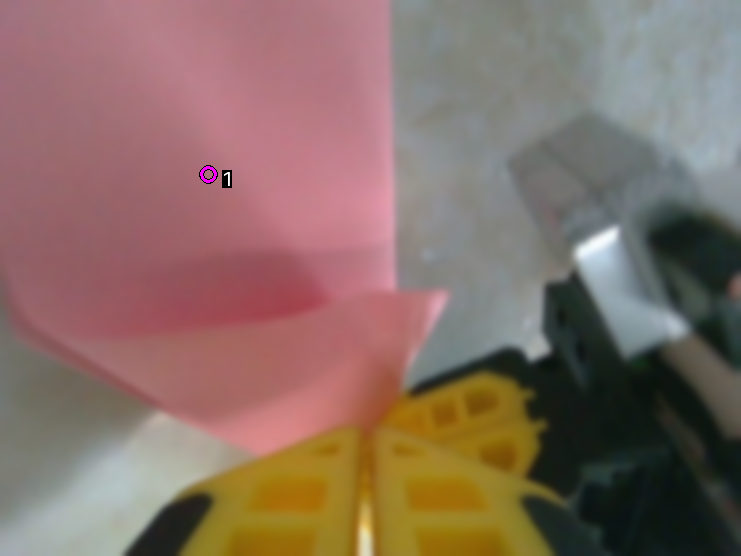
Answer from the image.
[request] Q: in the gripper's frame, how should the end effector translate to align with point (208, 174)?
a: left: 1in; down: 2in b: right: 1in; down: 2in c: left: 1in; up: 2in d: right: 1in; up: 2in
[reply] c: left: 1in; up: 2in
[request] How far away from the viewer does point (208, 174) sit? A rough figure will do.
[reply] 4in.
